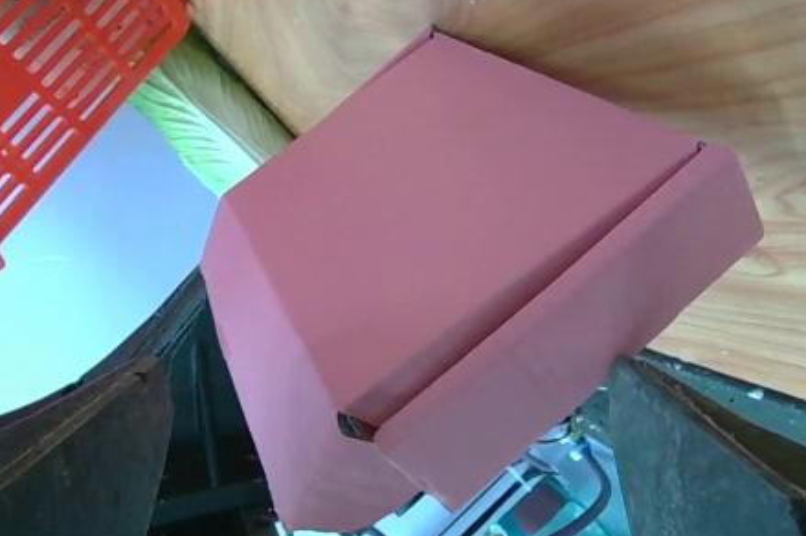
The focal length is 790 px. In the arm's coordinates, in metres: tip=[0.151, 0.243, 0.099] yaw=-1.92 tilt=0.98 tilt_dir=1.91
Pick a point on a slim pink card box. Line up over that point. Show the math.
Slim pink card box: pixel (463, 248)
Going straight down, the gripper lands at: (405, 332)
Offset right in the picture ~ -0.006 m, ignoring height (the point only appears right of the landing spot because of the viewpoint)
Offset up in the picture ~ -0.002 m
Picture right, in the arm's axes = (cos(yaw), sin(yaw)) = (cos(-1.92), sin(-1.92)) = (-0.342, -0.940)
Picture up, in the arm's axes = (-sin(yaw), cos(yaw)) = (0.940, -0.342)
Move = offset right * picture right + offset up * picture up = -0.006 * (-0.342, -0.940) + (-0.002) * (0.940, -0.342) = (0.000, 0.006) m
Target = tip + move = (0.151, 0.243) + (0.000, 0.006) = (0.151, 0.249) m
Distance to move = sqrt(0.000**2 + 0.006**2) = 0.006 m
Already lined up (within 0.02 m)? 0.006 < 0.02, so yes
